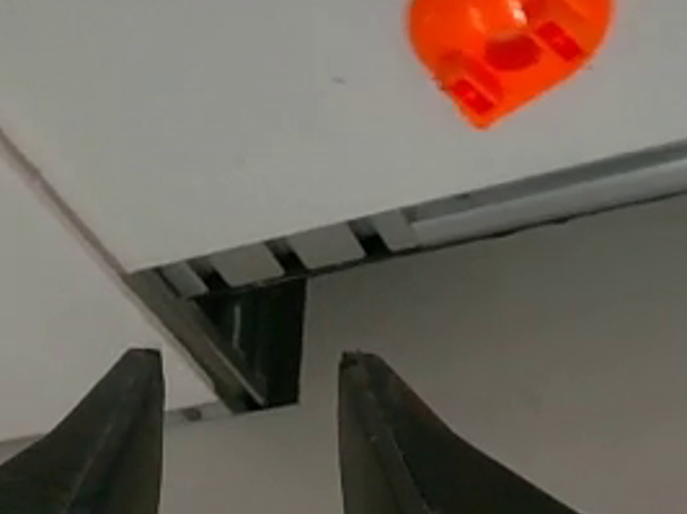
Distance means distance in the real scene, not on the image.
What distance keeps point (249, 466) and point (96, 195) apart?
116mm

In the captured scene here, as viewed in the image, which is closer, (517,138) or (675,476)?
(517,138)

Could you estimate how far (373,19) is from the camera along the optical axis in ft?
0.798

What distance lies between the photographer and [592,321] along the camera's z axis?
13.28 inches

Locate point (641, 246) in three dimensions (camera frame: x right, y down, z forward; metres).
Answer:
(0.098, -0.004, 0.344)

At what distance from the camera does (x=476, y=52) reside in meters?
0.236

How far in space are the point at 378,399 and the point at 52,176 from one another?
0.637ft

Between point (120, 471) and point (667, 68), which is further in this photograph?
point (667, 68)

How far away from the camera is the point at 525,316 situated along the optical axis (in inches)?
13.65

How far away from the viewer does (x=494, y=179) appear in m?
0.286

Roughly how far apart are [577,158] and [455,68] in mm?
59

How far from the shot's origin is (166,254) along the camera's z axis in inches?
12.44

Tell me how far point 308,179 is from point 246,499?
0.123 metres

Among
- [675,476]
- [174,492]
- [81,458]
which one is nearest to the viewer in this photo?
[81,458]

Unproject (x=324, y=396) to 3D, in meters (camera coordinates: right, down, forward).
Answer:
(-0.007, 0.049, 0.361)

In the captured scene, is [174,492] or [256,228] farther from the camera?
[174,492]

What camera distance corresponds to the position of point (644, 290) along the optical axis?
0.336 metres

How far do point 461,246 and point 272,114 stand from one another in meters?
0.124

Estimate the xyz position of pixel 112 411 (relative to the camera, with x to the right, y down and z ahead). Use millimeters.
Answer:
(-27, 18, 116)

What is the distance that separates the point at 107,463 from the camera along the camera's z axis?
0.102 meters

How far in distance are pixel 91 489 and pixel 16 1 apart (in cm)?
17.7

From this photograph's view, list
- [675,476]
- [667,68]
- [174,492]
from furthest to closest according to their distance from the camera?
[174,492], [675,476], [667,68]

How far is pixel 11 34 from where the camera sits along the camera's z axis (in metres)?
0.248
